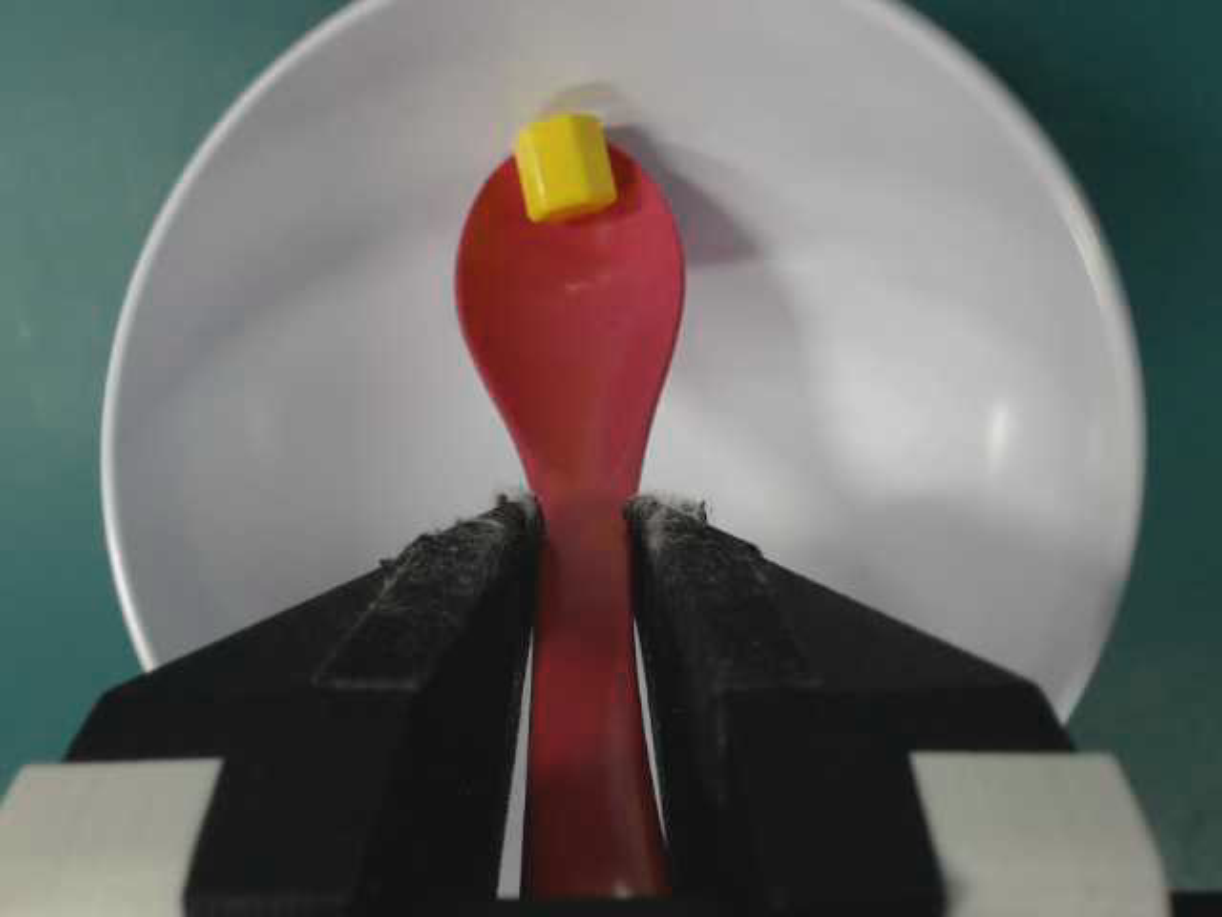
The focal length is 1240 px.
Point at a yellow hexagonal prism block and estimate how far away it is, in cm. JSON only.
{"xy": [568, 167], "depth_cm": 19.2}
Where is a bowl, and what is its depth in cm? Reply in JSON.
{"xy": [917, 383], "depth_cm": 21.4}
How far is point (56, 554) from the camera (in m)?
0.279
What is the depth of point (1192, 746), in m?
0.236
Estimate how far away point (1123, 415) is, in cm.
17.5
